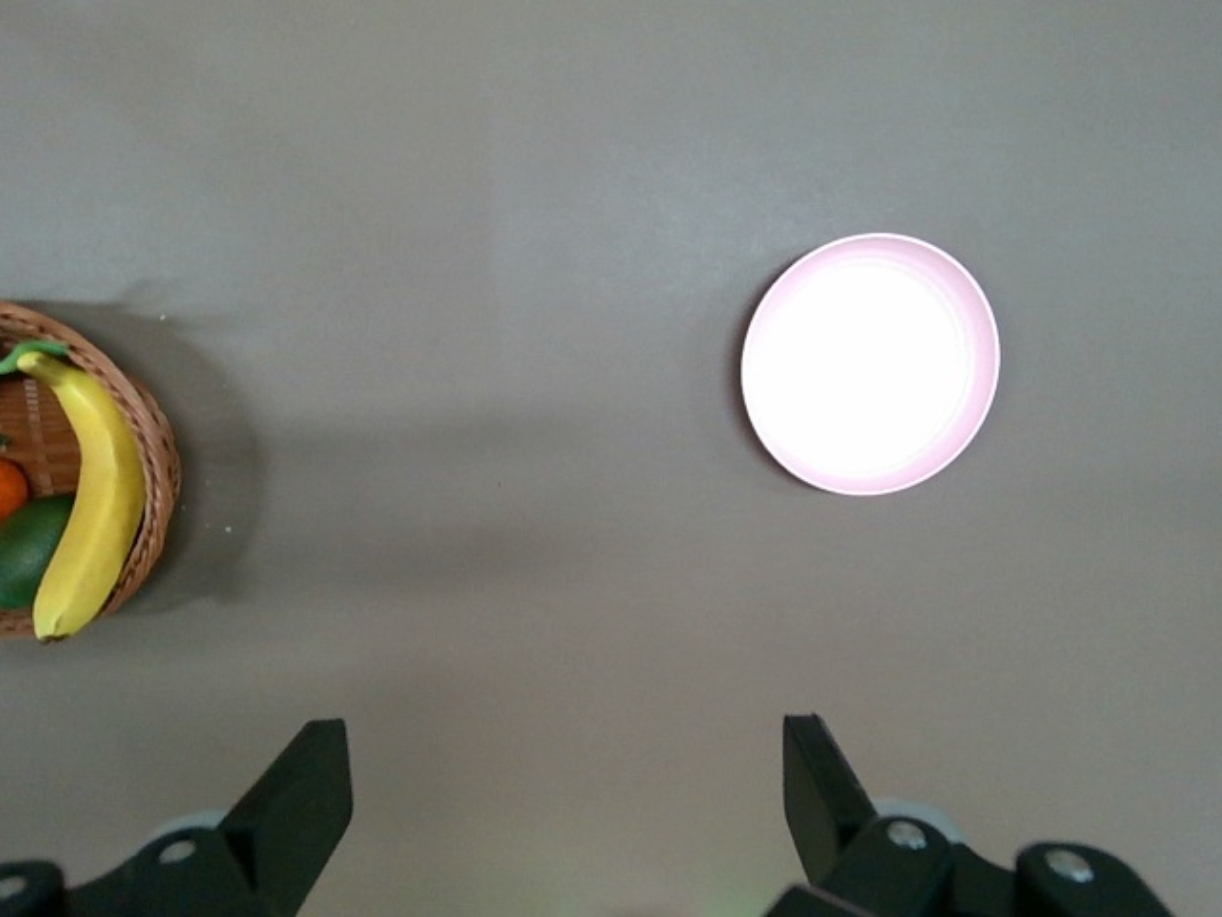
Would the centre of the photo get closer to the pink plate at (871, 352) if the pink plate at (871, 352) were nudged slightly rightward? no
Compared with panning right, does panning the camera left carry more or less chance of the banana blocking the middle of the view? more
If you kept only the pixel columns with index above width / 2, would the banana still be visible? no
